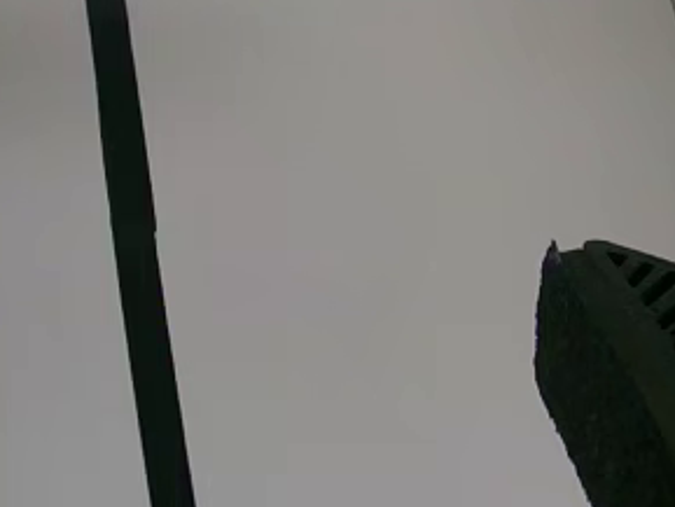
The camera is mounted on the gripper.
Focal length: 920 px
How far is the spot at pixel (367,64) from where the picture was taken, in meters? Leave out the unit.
0.457

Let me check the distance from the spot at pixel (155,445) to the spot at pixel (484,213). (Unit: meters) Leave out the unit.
0.191

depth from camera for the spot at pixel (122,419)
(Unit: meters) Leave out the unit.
0.385

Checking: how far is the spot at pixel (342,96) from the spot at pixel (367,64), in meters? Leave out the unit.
0.023

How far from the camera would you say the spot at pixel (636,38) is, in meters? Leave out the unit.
0.504

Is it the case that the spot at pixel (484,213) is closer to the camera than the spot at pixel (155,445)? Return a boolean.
false

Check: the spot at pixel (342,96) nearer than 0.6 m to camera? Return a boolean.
true

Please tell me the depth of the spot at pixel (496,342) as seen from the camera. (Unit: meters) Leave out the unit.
0.437

